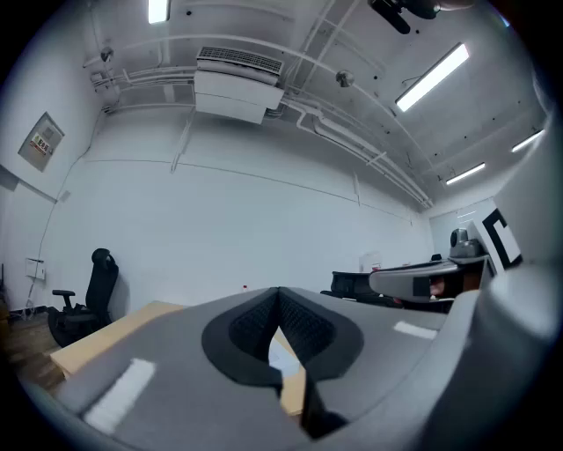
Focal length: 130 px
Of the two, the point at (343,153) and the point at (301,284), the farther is the point at (343,153).
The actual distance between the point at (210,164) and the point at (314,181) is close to 1.36 m.
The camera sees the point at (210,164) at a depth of 1.31 m.
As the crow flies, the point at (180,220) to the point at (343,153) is 2.92 m.
